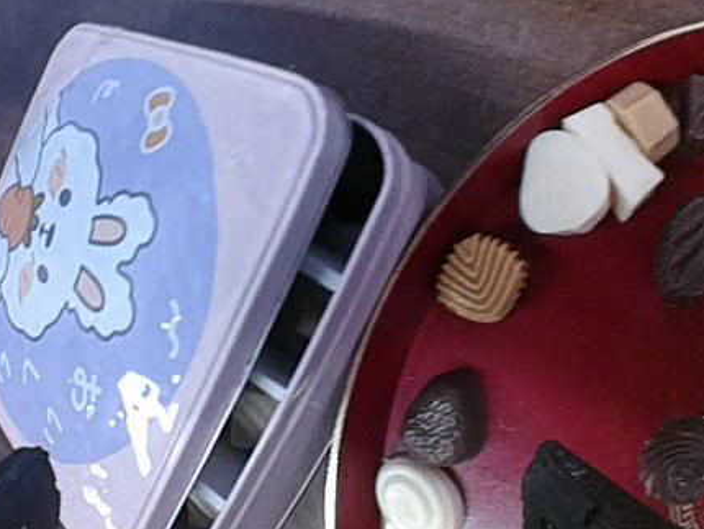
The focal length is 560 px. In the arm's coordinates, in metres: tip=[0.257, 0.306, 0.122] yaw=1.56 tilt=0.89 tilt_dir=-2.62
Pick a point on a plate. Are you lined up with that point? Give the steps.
Plate: pixel (591, 362)
Spot straight below the gripper: (436, 427)
Error right in the image ~ 0.052 m
Error up in the image ~ 0.017 m
Image right, in the arm's axes = (cos(yaw), sin(yaw)) = (cos(1.56), sin(1.56)) = (0.011, 1.000)
Image up, in the arm's axes = (-sin(yaw), cos(yaw)) = (-1.000, 0.011)
Move = error right * image right + error up * image up = 0.052 * (0.011, 1.000) + 0.017 * (-1.000, 0.011) = (-0.016, 0.052) m
Goal = tip + move = (0.257, 0.306) + (-0.016, 0.052) = (0.241, 0.358) m
Distance to move = sqrt((-0.016)**2 + 0.052**2) = 0.054 m
Lined up (within 0.02 m)? 0.054 >= 0.02, so no
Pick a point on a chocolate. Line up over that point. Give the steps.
Chocolate: pixel (698, 236)
Spot straight below the gripper: (436, 427)
Error right in the image ~ 0.091 m
Error up in the image ~ 0.050 m
Image right, in the arm's axes = (cos(yaw), sin(yaw)) = (cos(1.56), sin(1.56)) = (0.011, 1.000)
Image up, in the arm's axes = (-sin(yaw), cos(yaw)) = (-1.000, 0.011)
Move = error right * image right + error up * image up = 0.091 * (0.011, 1.000) + 0.050 * (-1.000, 0.011) = (-0.049, 0.092) m
Goal = tip + move = (0.257, 0.306) + (-0.049, 0.092) = (0.208, 0.398) m
Distance to move = sqrt((-0.049)**2 + 0.092**2) = 0.104 m
Already lined up (within 0.02 m)? 0.104 >= 0.02, so no
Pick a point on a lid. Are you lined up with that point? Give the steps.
Lid: pixel (162, 192)
Spot straight below the gripper: (436, 427)
Error right in the image ~ -0.066 m
Error up in the image ~ 0.077 m
Image right, in the arm's axes = (cos(yaw), sin(yaw)) = (cos(1.56), sin(1.56)) = (0.011, 1.000)
Image up, in the arm's axes = (-sin(yaw), cos(yaw)) = (-1.000, 0.011)
Move = error right * image right + error up * image up = -0.066 * (0.011, 1.000) + 0.077 * (-1.000, 0.011) = (-0.078, -0.065) m
Goal = tip + move = (0.257, 0.306) + (-0.078, -0.065) = (0.179, 0.241) m
Distance to move = sqrt((-0.078)**2 + (-0.065)**2) = 0.102 m
Lined up (within 0.02 m)? 0.102 >= 0.02, so no
